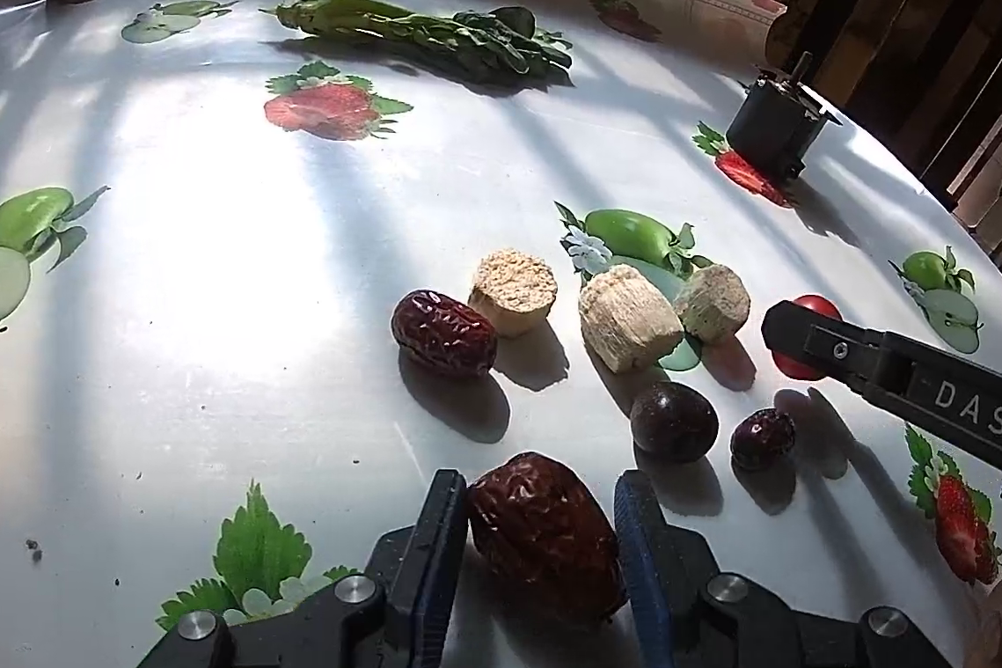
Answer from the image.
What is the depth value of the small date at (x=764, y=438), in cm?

about 16.2 cm

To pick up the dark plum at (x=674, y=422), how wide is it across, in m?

about 0.028 m

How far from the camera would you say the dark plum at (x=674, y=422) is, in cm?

about 15.1 cm

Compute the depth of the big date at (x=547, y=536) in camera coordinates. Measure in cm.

about 11.2 cm

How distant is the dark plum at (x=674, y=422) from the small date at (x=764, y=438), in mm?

about 36 mm

